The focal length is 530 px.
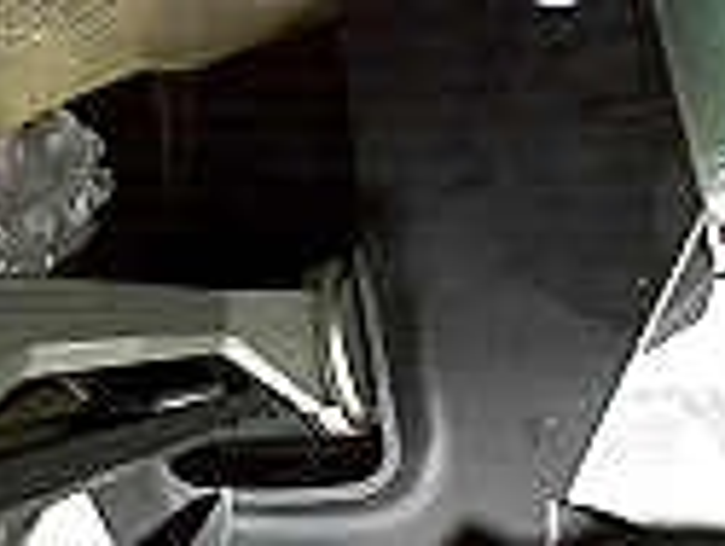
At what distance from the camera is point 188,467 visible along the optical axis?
43.8 cm

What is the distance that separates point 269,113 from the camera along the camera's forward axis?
45.8cm

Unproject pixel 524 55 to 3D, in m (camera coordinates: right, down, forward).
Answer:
(0.118, -0.160, 0.393)

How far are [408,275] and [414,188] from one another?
0.067 m

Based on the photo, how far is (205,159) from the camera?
47.9 cm

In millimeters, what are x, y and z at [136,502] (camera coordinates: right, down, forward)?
(-207, 210, 464)

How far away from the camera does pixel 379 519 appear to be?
0.394 m

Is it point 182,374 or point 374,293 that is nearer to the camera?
point 182,374

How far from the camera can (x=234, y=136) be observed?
47.1 cm

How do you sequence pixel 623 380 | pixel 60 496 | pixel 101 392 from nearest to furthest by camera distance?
pixel 60 496 → pixel 101 392 → pixel 623 380

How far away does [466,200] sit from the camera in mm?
398

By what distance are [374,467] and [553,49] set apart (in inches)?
13.00

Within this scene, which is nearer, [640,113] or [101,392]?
[101,392]

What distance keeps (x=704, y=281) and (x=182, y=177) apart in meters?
0.430

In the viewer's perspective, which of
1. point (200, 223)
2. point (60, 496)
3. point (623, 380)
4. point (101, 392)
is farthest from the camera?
point (200, 223)

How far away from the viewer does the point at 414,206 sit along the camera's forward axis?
0.406 metres

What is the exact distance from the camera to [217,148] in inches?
18.78

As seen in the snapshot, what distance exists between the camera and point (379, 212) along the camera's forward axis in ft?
1.350

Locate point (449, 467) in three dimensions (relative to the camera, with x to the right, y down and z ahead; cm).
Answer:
(6.3, 14.2, 38.8)

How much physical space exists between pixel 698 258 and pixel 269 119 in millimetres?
345

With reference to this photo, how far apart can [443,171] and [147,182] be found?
11.14 inches

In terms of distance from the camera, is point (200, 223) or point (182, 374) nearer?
point (182, 374)

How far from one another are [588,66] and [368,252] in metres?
0.204
